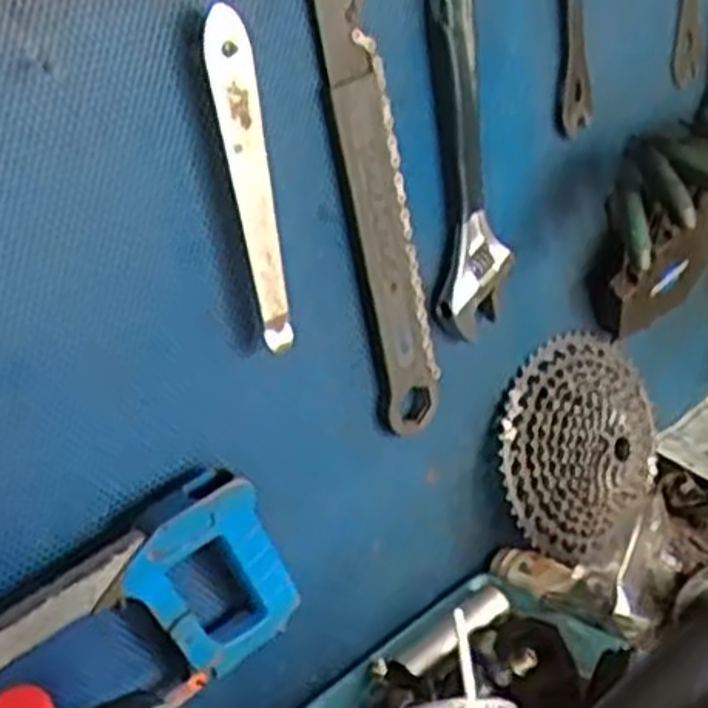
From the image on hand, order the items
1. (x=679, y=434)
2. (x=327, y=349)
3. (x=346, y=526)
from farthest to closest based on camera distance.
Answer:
(x=679, y=434) > (x=346, y=526) > (x=327, y=349)

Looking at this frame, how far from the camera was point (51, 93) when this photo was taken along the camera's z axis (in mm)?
529

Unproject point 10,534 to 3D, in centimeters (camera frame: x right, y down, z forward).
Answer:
(-18.4, 9.7, 57.7)

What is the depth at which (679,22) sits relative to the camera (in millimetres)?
900

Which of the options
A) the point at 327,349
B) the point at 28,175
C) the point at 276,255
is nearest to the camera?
the point at 28,175

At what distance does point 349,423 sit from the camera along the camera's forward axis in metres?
0.738

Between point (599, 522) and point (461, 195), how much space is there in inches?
12.41

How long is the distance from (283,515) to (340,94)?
0.285 m

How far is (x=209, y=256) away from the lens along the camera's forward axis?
0.608 metres

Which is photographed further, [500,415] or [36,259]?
[500,415]

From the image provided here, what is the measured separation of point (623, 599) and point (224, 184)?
0.440m

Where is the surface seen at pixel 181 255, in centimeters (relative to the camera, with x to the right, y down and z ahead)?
(-9.6, -5.5, 60.1)

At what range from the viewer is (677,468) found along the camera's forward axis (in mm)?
967

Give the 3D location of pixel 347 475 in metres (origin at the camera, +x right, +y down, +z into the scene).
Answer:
(-0.004, 0.088, 0.760)

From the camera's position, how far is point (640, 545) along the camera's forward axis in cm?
79.1

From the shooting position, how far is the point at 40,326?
1.881 ft

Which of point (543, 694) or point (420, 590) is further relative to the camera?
point (420, 590)

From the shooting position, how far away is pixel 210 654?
656 mm

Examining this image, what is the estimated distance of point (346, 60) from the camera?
2.081 feet

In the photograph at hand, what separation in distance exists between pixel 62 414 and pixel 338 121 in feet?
0.775

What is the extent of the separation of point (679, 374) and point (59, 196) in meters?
0.673

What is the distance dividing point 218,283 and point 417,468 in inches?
10.11

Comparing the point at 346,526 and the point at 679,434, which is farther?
the point at 679,434
